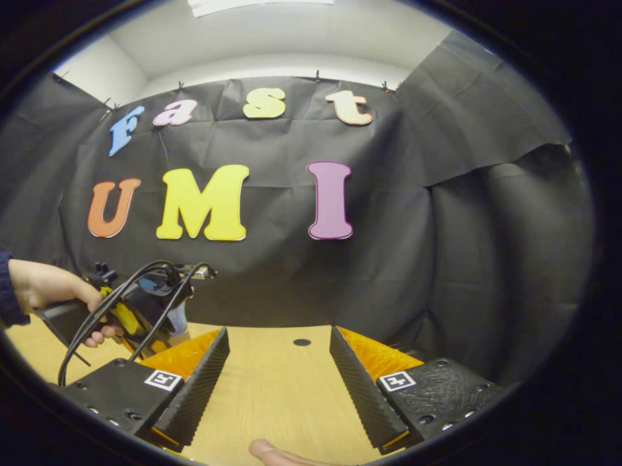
Relative to the camera, the point at column 296, row 137 sits at a depth of 73.4cm.
The point at column 438, row 325 has a depth from the camera of 59.9cm.
The z-distance from the camera to the point at column 197, row 158 is 67.4cm.
Comparing the point at column 218, row 389 and the point at column 429, row 285, the more distant object is the point at column 429, row 285.
The range from the camera to the point at column 407, row 224 is 70.2cm.
Looking through the camera, the point at column 262, row 188 is about 67.5cm away.
